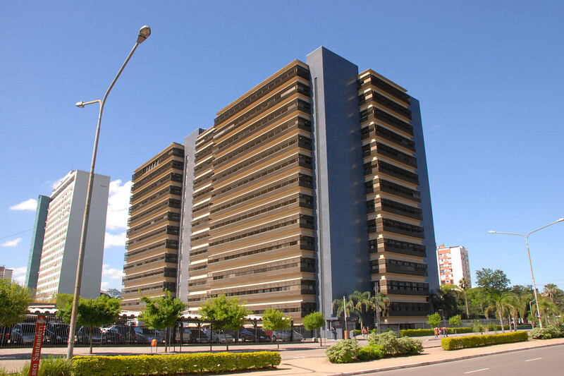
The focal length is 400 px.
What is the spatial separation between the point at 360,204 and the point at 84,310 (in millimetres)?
53319

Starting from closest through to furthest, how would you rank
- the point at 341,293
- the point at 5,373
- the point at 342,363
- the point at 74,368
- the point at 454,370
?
the point at 5,373 → the point at 74,368 → the point at 454,370 → the point at 342,363 → the point at 341,293

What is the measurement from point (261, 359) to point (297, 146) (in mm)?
55301

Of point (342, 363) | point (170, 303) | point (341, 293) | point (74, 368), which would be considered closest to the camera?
point (74, 368)

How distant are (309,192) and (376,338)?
46972 mm

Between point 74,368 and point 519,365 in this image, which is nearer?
point 74,368

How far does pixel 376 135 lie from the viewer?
79.9 meters

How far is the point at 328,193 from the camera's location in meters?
73.2

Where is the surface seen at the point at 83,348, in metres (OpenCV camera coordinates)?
(-20.76, 16.74, 41.81)

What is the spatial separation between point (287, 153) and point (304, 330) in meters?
33.0

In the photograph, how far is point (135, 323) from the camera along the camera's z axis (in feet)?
169

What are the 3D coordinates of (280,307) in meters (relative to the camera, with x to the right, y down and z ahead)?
(-0.19, 21.81, 72.75)

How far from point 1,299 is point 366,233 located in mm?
60731

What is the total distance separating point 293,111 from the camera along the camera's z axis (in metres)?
78.3

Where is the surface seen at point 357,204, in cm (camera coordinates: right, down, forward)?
(1460, 329, 7775)

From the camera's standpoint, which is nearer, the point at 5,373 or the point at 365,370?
the point at 5,373

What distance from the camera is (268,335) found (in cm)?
5641

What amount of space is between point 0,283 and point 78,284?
2045 centimetres

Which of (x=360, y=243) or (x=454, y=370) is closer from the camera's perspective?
(x=454, y=370)

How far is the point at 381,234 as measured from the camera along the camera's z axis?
75125 mm

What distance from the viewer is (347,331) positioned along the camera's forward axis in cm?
5872

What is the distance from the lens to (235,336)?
53719 mm

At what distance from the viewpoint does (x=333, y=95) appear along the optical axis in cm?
7994
